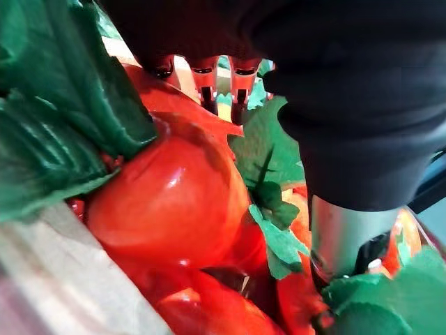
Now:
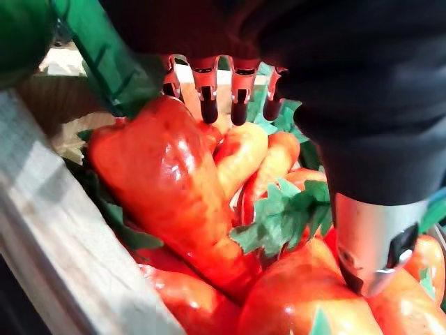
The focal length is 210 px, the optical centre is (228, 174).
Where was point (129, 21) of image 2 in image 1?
on the gripper
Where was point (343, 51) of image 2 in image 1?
on the gripper
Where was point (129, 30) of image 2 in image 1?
on the gripper
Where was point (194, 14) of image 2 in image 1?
on the gripper
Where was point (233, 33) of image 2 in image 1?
on the gripper
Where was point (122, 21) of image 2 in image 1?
on the gripper
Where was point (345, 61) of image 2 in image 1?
on the gripper
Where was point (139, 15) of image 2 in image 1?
on the gripper
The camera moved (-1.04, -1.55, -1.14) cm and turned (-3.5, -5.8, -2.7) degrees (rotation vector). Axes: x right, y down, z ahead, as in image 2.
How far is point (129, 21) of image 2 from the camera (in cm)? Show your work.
Match in image 1: it moves with the camera, so can't triangulate
Estimated depth ≈ 7.0 cm
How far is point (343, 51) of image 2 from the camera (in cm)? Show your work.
Match in image 1: it moves with the camera, so can't triangulate
Estimated depth ≈ 4.6 cm
